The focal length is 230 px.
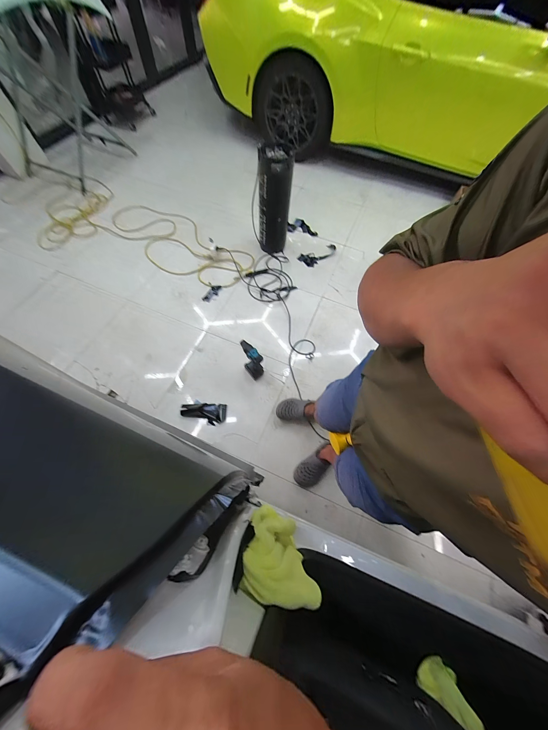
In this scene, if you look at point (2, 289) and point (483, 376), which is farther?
point (2, 289)

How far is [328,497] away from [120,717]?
4.241 ft

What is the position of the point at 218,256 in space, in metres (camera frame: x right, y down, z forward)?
(-0.446, -0.877, 1.876)

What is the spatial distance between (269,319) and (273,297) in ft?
0.516

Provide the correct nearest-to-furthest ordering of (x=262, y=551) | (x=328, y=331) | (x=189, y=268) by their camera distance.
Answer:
(x=262, y=551) → (x=328, y=331) → (x=189, y=268)

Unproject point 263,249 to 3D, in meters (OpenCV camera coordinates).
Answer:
(-0.087, -0.919, 1.856)

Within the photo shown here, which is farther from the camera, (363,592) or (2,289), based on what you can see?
(2,289)

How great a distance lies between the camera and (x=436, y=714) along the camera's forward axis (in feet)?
1.605

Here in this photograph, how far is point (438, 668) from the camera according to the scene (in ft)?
2.039

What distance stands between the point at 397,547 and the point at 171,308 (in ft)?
6.173

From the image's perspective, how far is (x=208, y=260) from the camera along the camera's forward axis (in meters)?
1.864

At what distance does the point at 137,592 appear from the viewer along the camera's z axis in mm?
133

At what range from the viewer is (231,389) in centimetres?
139.3

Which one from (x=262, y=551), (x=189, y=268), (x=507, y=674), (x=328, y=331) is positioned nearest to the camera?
(x=262, y=551)

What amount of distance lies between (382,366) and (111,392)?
1.488 meters

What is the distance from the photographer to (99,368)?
141.8 centimetres

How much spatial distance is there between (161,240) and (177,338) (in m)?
0.951

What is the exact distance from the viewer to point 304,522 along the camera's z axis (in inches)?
31.09

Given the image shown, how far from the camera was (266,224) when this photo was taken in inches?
67.78

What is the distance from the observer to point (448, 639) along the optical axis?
650 mm

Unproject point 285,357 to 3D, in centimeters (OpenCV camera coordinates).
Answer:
(7.5, -4.7, 151.0)

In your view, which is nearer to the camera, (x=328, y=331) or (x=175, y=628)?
(x=175, y=628)

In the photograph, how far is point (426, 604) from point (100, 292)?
240.7cm
